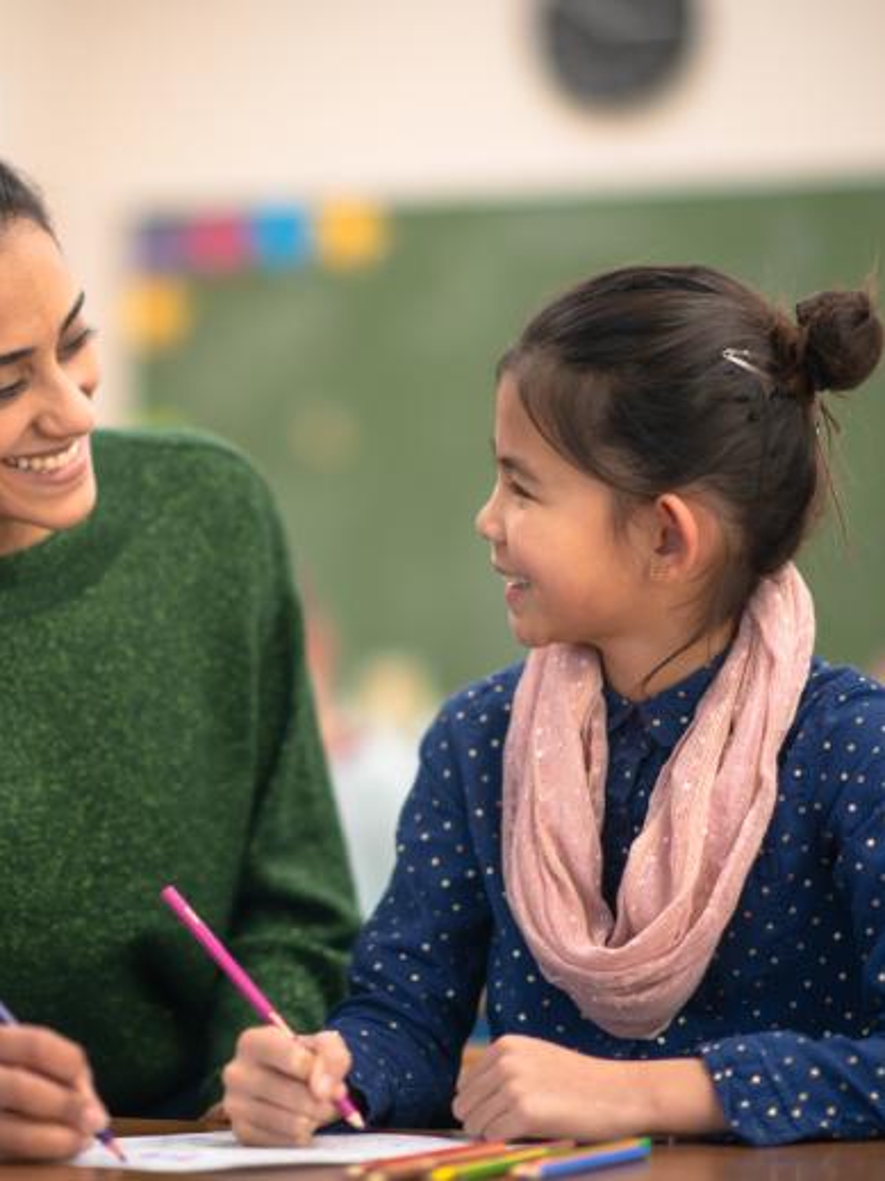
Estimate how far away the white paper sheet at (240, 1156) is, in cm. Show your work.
Edges: (74, 1158), (463, 1141)
Physical span ≈ 21.5 cm
Span in pixels = √((463 − 74)² + (1158 − 1141)²) = 389 px
Focal length ≈ 4110 px
Distance from the camera = focal length × physical span ÷ span in pixels = 4110 × 21.5 ÷ 389 = 227.2 cm
